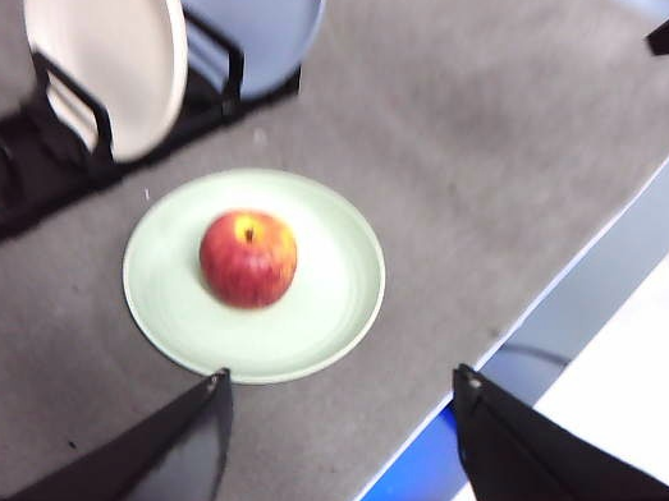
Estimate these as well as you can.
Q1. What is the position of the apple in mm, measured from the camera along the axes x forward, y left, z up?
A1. 407, 67, 9

